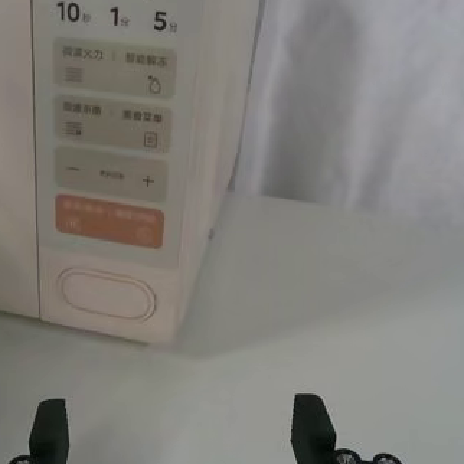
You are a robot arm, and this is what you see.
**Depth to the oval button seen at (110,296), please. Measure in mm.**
320 millimeters

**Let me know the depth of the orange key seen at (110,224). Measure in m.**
0.298 meters

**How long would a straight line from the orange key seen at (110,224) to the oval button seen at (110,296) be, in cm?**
4.6 centimeters

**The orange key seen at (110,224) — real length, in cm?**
5.9 centimeters

